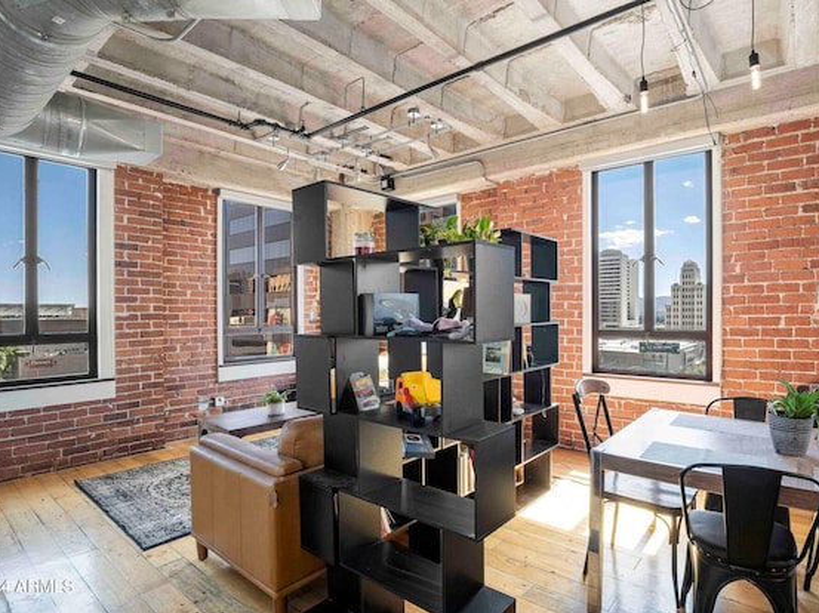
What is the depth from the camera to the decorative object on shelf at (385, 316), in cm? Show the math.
Edges: (359, 314), (419, 314)
True size parallel to the image plane: about 27.7 cm
Size in the image = 419 - 359 = 60 px
Focal length: about 480 px
Distance from the camera = focal length * true size / size in the image = 480 * 27.7 / 60 = 221.6 cm
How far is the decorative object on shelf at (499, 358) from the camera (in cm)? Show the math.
Edges: (497, 341), (497, 375)
True size parallel to the image plane: about 22.5 cm
Size in the image = 375 - 341 = 34 px
Distance from the camera = focal length * true size / size in the image = 480 * 22.5 / 34 = 317.6 cm
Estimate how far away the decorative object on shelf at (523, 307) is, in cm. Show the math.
Edges: (521, 292), (521, 325)
True size parallel to the image plane: about 22.4 cm
Size in the image = 325 - 292 = 33 px
Distance from the camera = focal length * true size / size in the image = 480 * 22.4 / 33 = 325.8 cm
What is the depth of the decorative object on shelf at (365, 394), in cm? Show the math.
Edges: (359, 371), (370, 411)
True size parallel to the image plane: about 19.3 cm
Size in the image = sqrt((370 - 359)^2 + (411 - 371)^2) = 41 px
Distance from the camera = focal length * true size / size in the image = 480 * 19.3 / 41 = 226.0 cm
